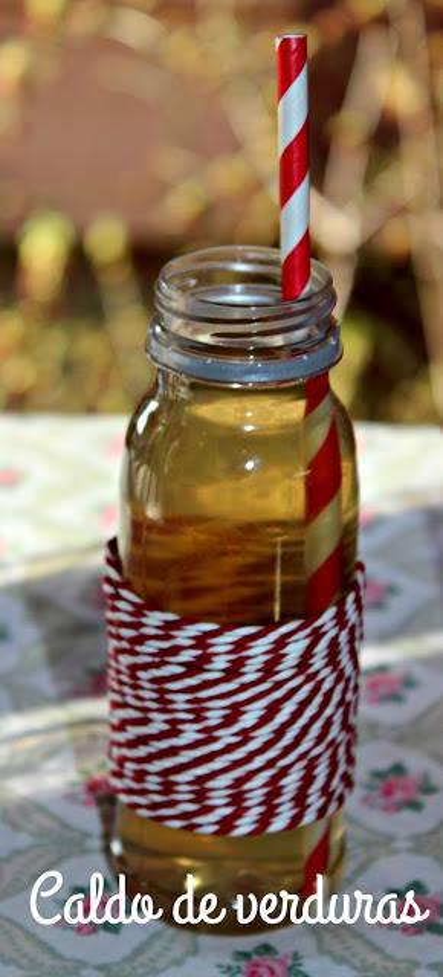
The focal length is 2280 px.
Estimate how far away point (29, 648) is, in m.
0.622
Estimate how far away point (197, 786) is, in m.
0.498
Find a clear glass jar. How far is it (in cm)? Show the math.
Pixel: (231, 509)
Endpoints: (226, 925), (240, 248)
Span in pixels = √((240 − 226)² + (925 − 248)²) = 677 px
True span ≈ 14.6 cm
Distance = focal length × true span ÷ span in pixels = 2280 × 14.6 ÷ 677 = 49.2 cm
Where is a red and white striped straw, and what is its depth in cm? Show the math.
Pixel: (318, 388)
Endpoints: (294, 34), (312, 889)
Span in pixels = √((312 − 294)² + (889 − 34)²) = 855 px
True span ≈ 18.3 cm
Distance = focal length × true span ÷ span in pixels = 2280 × 18.3 ÷ 855 = 48.8 cm
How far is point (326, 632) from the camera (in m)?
0.492
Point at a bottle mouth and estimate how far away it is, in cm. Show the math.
Pixel: (242, 319)
Endpoints: (156, 307), (338, 333)
Span in pixels = √((338 − 156)² + (333 − 307)²) = 184 px
True span ≈ 3.9 cm
Distance = focal length × true span ÷ span in pixels = 2280 × 3.9 ÷ 184 = 48.3 cm
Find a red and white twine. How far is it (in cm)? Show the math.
Pixel: (229, 713)
Endpoints: (110, 689), (352, 741)
Span in pixels = √((352 − 110)² + (741 − 689)²) = 248 px
True span ≈ 5.4 cm
Distance = focal length × true span ÷ span in pixels = 2280 × 5.4 ÷ 248 = 49.6 cm
